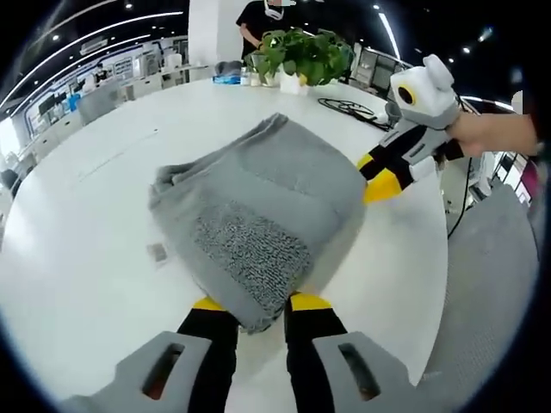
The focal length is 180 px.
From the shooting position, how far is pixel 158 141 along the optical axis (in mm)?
284

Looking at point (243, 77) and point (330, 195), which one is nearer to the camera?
point (330, 195)

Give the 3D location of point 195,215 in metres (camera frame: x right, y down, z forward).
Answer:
(-0.053, 0.004, 0.120)

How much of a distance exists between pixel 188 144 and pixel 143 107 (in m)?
0.465

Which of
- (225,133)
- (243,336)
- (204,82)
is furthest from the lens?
(204,82)

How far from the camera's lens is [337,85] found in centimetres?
105.0

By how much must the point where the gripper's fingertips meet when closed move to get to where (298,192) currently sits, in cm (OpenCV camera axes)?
(2.6, -6.5, 2.7)

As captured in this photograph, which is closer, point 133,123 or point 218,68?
point 133,123

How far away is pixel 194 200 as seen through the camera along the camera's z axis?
13.1 centimetres

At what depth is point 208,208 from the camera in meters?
0.125

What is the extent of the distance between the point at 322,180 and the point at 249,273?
0.367 feet

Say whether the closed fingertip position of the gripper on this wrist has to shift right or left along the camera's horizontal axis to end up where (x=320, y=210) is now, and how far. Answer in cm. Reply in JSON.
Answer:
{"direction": "right", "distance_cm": 4.2}

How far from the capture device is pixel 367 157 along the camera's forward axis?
0.677 ft

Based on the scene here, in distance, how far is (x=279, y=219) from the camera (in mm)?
126

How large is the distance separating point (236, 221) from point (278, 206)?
0.035 metres

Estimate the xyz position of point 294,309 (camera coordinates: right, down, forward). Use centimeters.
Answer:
(1.2, 5.0, 8.2)

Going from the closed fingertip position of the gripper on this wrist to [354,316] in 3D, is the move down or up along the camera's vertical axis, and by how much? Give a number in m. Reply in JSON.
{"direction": "down", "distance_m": 0.041}

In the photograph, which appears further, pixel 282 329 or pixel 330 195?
pixel 330 195

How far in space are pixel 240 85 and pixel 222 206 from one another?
754 mm

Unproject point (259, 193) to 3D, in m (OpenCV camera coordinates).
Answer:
(-0.009, -0.013, 0.145)

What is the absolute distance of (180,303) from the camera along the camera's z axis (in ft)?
0.398

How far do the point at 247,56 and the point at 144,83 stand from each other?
2.066m

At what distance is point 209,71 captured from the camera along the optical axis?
223.5cm

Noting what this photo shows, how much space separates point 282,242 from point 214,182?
0.080 metres

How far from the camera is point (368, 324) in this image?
0.119 meters

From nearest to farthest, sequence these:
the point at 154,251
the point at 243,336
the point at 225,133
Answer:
the point at 243,336 → the point at 154,251 → the point at 225,133

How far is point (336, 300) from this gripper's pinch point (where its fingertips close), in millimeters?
66
